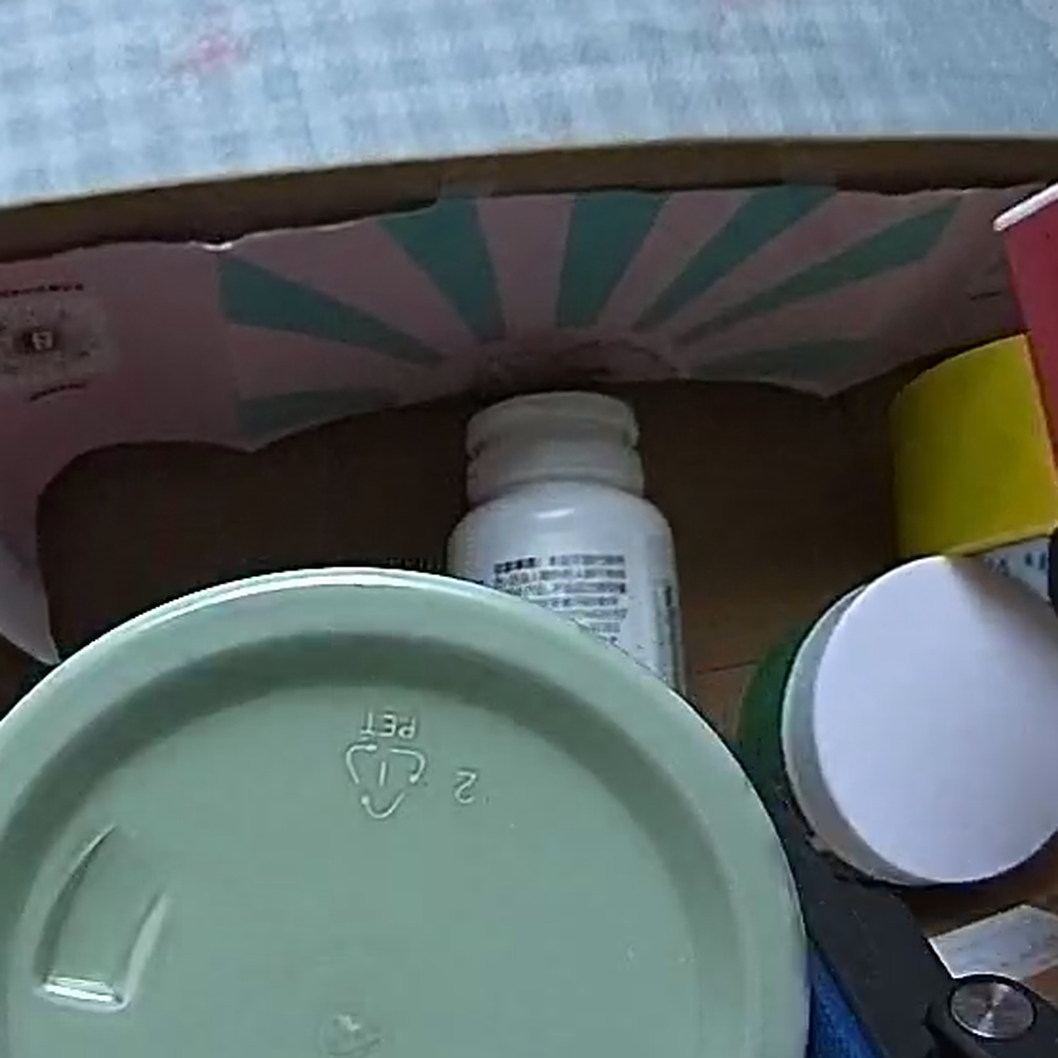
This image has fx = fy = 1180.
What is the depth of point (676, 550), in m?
0.277
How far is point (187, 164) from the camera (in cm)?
30.6
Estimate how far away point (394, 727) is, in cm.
8.4
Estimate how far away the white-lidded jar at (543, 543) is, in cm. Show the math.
Physical size ≈ 4.6 cm
Endpoints: (450, 548), (671, 537)
Size in the image = √((671 - 450)² + (548 - 537)²) = 221 px
Depth = focal length × physical size / size in the image = 1180 × 4.6 / 221 = 24.6 cm
